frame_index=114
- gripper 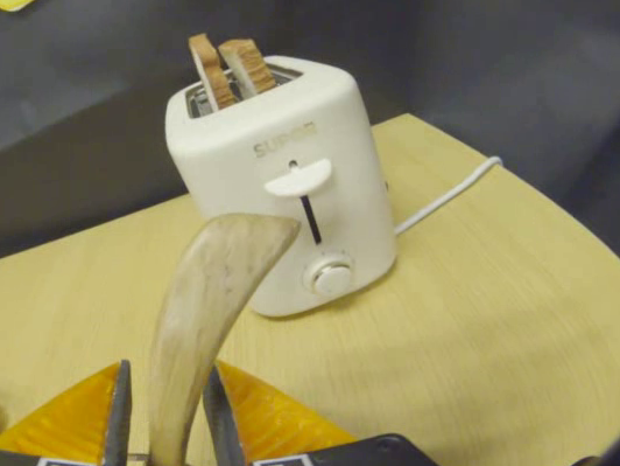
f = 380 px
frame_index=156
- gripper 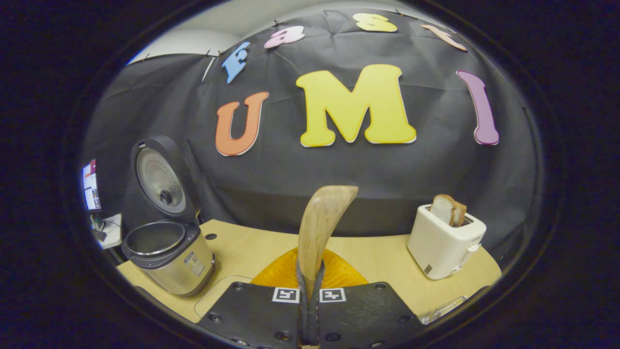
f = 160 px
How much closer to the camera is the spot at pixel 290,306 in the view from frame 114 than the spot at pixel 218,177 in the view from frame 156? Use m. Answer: 0.420 meters
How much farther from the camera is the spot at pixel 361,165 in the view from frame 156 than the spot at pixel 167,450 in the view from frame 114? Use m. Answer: 0.355 meters
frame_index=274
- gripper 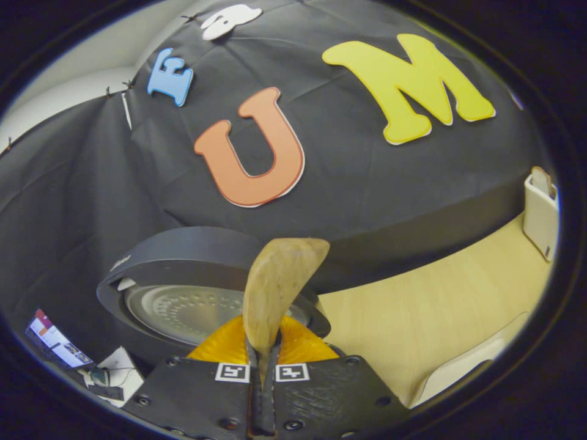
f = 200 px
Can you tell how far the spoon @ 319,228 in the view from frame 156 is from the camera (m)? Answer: 0.093 meters
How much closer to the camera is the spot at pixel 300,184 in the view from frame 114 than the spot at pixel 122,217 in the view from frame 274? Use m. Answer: 0.351 meters
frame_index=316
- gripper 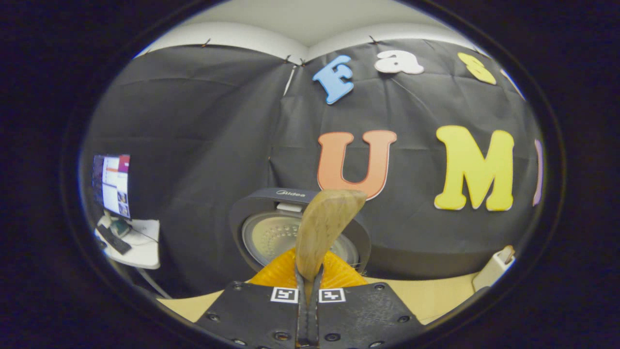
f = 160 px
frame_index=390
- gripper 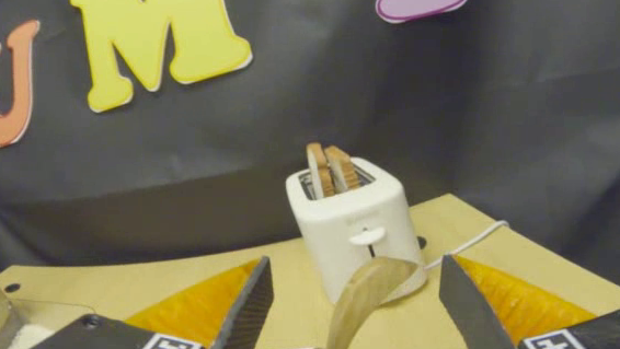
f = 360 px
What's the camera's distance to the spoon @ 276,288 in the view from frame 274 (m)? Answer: 0.089 meters
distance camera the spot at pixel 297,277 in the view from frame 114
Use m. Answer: 0.264 meters
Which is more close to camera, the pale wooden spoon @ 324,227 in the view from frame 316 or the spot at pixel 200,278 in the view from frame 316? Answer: the pale wooden spoon @ 324,227 in the view from frame 316
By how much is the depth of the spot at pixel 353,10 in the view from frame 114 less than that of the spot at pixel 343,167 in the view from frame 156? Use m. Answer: 0.088 meters
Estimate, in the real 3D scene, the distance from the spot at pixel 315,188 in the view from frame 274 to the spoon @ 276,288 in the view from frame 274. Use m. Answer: 0.436 meters
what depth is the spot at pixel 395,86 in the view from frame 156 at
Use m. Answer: 0.335 meters
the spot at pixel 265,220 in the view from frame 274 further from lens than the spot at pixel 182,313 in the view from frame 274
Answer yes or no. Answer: yes
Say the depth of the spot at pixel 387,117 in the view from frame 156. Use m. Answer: 0.376 meters
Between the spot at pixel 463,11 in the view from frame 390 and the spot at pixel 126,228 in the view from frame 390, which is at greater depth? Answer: the spot at pixel 126,228 in the view from frame 390
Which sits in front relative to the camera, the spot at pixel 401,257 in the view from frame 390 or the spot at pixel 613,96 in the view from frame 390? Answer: the spot at pixel 401,257 in the view from frame 390
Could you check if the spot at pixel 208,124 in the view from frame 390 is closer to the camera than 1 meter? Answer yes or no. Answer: yes
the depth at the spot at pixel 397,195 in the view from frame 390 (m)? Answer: 0.371 meters
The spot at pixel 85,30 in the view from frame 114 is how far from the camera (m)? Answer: 0.321 meters
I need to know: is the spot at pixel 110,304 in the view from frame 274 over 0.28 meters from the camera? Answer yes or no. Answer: no
